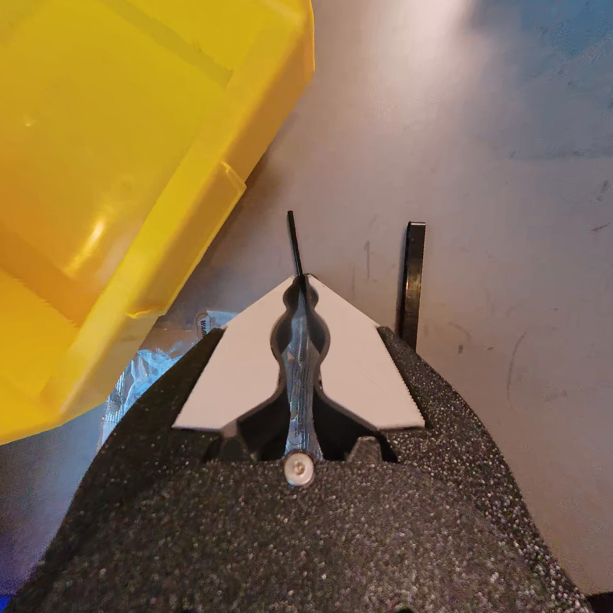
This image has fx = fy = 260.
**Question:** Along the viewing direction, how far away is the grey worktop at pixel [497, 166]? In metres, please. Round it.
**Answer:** 0.14 m.

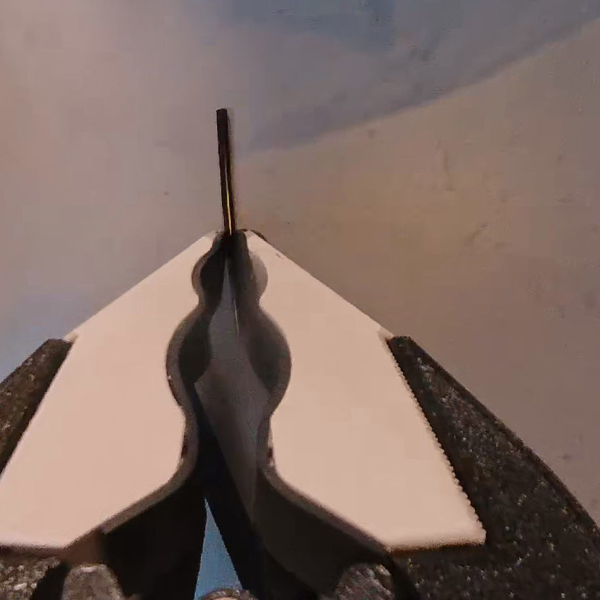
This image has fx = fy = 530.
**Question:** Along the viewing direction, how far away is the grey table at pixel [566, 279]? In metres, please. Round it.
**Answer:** 0.16 m.

